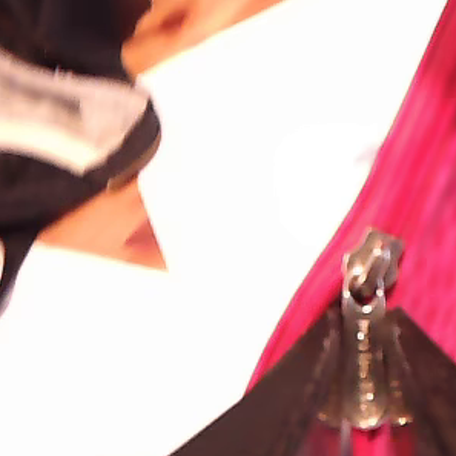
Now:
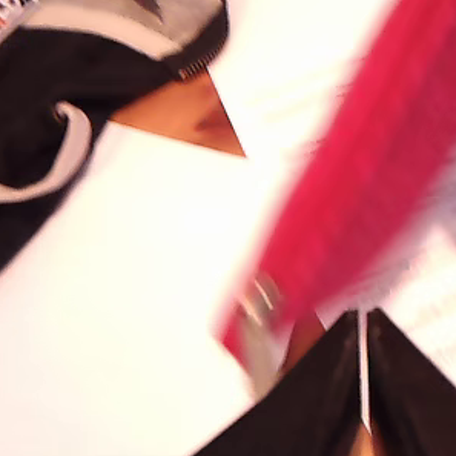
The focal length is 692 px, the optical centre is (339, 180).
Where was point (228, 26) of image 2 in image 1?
[158, 128]
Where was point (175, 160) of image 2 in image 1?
[101, 286]
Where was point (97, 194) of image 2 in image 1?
[16, 332]
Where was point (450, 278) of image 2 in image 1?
hidden
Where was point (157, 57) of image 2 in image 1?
[80, 170]
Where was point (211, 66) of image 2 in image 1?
[140, 173]
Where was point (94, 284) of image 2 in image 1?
[9, 442]
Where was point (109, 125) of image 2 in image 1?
[35, 246]
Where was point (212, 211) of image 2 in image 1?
[139, 345]
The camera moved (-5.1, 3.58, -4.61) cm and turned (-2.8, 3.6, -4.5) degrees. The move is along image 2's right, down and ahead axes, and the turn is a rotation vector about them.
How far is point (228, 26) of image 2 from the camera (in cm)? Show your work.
Same point in image 1: (158, 128)
Lens distortion: small
Corrected for the turn = (158, 128) rotated by (2.8, -3.6, 4.5) degrees = (116, 76)
Parallax in x = 116 - 228 = -112 px
Pixels from centre = 116 - 339 = -223 px
Depth = (focal length · move right - pixels from centre · move ahead) / parallax = (692 · (-5.1) - (-223) · (-4.61)) / (-112) = (-3529.2 - 1028.03) / (-112) = -4557.23 / (-112) = 40.7 cm
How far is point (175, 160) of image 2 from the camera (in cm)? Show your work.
Same point in image 1: (101, 286)
Lens distortion: small
Corrected for the turn = (101, 286) rotated by (2.8, -3.6, 4.5) degrees = (46, 233)
Parallax in x = 46 - 175 = -129 px
Pixels from centre = 46 - 339 = -293 px
Depth = (focal length · move right - pixels from centre · move ahead) / parallax = (692 · (-5.1) - (-293) · (-4.61)) / (-129) = (-3529.2 - 1350.73) / (-129) = -4879.93 / (-129) = 37.8 cm
